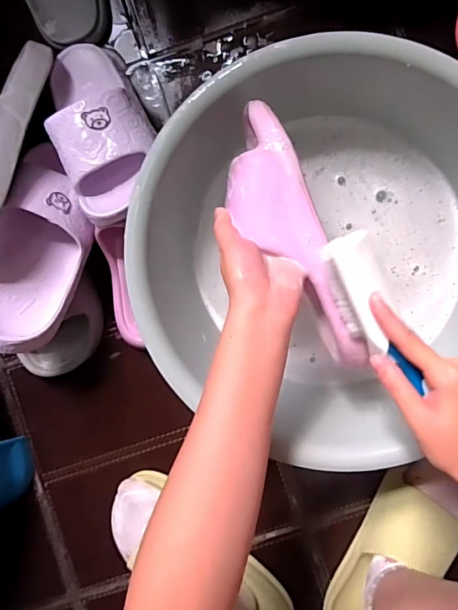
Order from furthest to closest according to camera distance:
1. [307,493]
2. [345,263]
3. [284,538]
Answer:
[307,493] > [284,538] > [345,263]

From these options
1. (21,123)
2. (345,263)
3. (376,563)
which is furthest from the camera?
(376,563)

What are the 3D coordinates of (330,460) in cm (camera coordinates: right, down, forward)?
(9.4, 13.8, 41.1)

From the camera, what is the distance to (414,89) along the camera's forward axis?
445 mm

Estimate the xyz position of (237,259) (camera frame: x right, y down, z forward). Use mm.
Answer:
(8, -37, 344)

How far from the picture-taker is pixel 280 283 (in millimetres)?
344

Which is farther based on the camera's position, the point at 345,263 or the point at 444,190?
the point at 444,190

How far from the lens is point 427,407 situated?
31.4 cm

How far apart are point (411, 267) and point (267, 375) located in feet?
0.865

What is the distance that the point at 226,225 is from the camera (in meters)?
0.366

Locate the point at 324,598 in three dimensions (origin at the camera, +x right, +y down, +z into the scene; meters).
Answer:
(0.119, 0.349, 0.570)

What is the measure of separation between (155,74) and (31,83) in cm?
14.2

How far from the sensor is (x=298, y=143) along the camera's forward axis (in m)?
0.493

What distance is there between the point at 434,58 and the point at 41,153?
439 mm

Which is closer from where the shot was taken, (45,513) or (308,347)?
(308,347)

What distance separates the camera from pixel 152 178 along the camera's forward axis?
0.404 m

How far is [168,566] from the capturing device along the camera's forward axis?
312 mm

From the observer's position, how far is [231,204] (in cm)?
37.7

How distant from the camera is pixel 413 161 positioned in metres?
0.477

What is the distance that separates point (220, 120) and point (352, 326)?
0.990ft

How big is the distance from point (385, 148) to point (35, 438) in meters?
0.565

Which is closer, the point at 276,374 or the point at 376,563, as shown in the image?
the point at 276,374

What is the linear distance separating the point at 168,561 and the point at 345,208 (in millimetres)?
376
